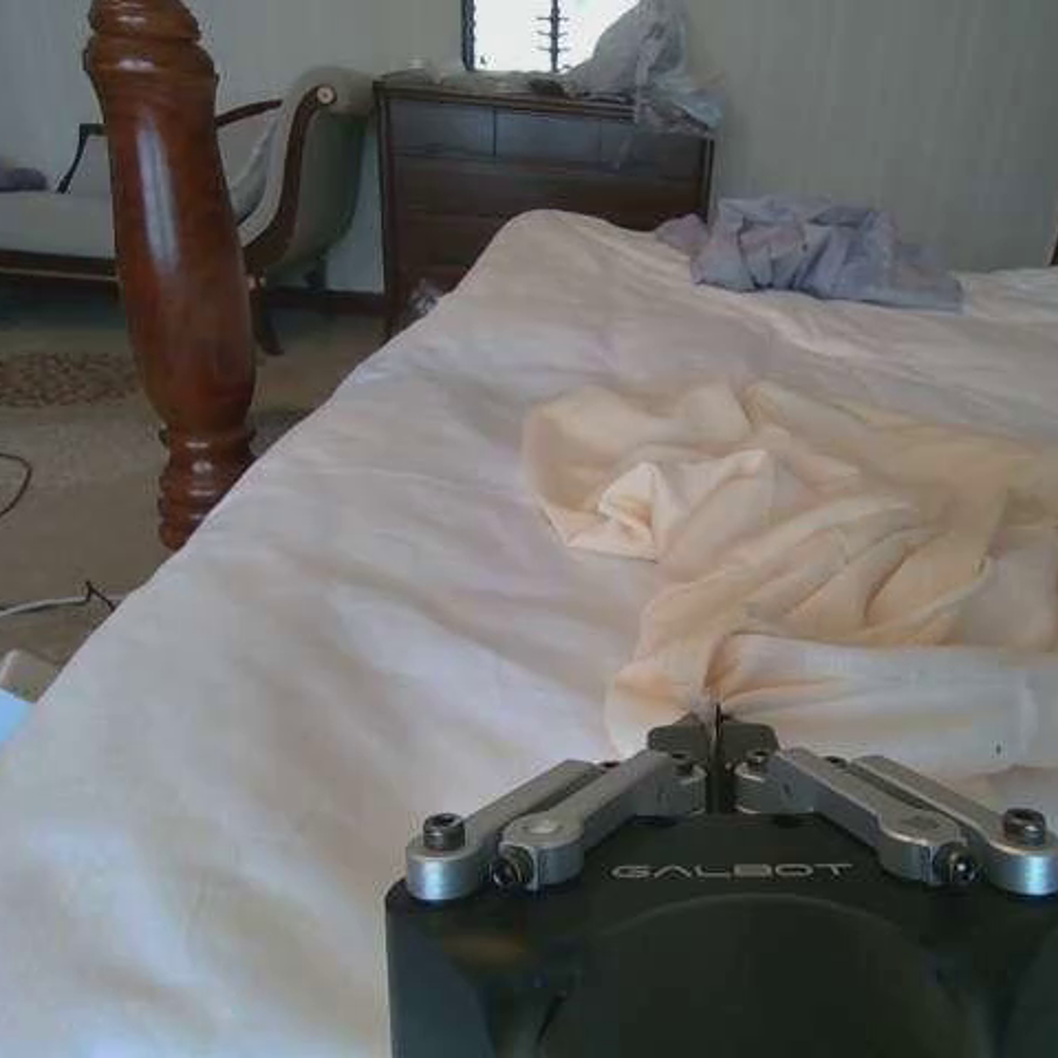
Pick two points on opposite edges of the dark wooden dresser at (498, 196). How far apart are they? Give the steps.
True size: about 113.4 cm
Edge pixels: (381, 202), (707, 188)
Apparent size = sqrt((707 - 381)^2 + (202 - 188)^2) = 326 px
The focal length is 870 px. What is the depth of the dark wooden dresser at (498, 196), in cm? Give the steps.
Depth = focal length * true size / apparent size = 870 * 113.4 / 326 = 302.6 cm
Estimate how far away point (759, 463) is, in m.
0.413
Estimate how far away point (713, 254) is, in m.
1.182
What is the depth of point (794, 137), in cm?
344.6
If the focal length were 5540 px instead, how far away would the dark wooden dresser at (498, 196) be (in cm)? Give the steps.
Depth = focal length * true size / apparent size = 5540 * 113.4 / 326 = 1927.1 cm
